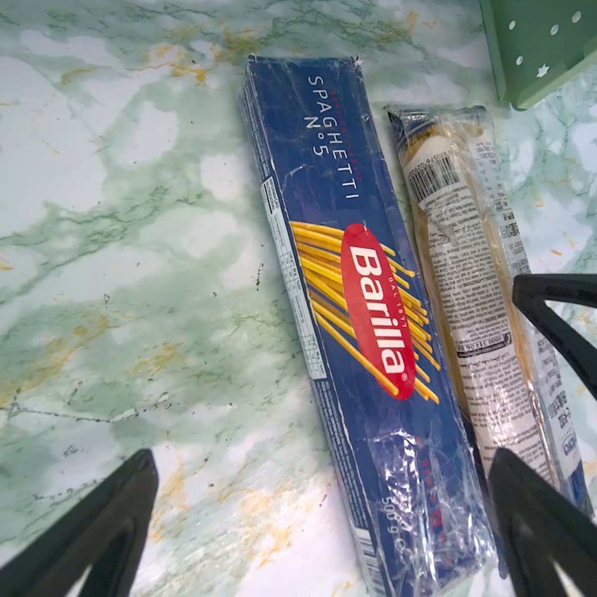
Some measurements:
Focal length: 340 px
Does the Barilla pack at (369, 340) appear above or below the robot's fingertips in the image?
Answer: Above
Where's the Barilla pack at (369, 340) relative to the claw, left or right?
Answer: Right
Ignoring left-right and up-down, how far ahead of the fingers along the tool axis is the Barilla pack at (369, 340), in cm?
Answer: Roughly 7.4 centimetres
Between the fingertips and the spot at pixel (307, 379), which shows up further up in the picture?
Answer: The spot at pixel (307, 379)
